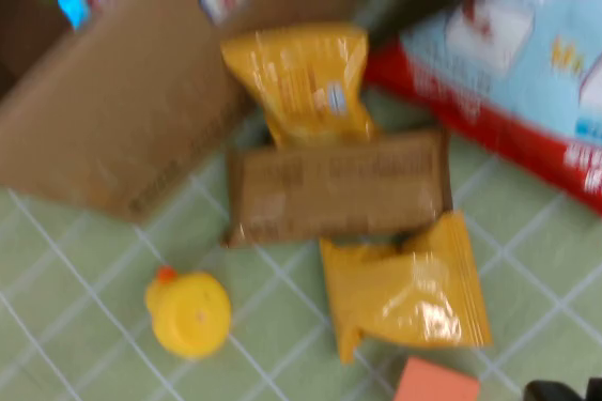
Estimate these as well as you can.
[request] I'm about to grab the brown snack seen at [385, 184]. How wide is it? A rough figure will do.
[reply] 5 cm
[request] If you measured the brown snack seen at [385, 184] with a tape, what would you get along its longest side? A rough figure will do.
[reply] 12 cm
